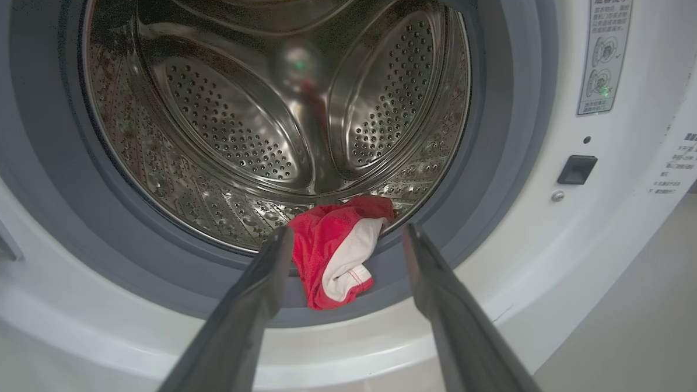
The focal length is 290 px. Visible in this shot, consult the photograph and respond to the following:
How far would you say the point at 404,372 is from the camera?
299 millimetres

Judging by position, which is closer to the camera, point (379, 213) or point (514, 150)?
point (514, 150)

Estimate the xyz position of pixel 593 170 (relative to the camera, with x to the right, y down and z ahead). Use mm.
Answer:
(182, -19, 206)

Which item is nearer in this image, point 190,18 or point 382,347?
point 382,347

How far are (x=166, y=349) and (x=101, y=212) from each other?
149 millimetres

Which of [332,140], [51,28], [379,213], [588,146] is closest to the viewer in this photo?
[51,28]

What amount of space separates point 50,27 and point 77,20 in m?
0.031

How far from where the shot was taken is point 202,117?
0.522 metres

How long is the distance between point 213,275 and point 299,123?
1.157 ft

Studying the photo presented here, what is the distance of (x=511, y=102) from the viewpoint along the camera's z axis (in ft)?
0.571

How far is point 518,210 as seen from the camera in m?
0.221

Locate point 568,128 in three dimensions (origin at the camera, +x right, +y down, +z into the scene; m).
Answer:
(0.148, -0.045, 0.187)

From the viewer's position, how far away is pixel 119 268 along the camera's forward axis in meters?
0.209

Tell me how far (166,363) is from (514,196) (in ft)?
1.141

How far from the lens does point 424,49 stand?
476mm

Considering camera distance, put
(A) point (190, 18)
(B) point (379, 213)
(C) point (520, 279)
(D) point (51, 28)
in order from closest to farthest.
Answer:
(D) point (51, 28)
(C) point (520, 279)
(B) point (379, 213)
(A) point (190, 18)

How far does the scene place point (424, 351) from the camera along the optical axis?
291 millimetres

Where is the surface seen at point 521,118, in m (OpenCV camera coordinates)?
(0.109, -0.049, 0.178)

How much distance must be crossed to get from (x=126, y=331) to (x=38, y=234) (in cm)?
11.4

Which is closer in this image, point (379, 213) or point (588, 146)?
point (588, 146)

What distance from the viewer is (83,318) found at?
0.752 feet

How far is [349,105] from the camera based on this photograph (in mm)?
526

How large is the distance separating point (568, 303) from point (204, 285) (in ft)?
1.128
